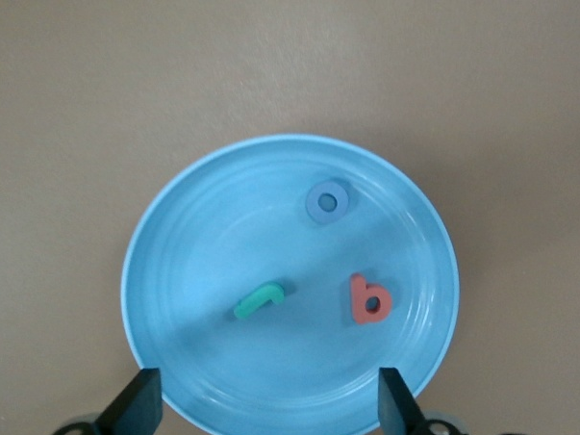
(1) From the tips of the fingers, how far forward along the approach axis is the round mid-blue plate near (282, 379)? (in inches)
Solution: 3.2 inches
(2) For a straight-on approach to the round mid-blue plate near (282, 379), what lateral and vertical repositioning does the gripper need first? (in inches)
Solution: 0.1 inches to the right, 1.7 inches down
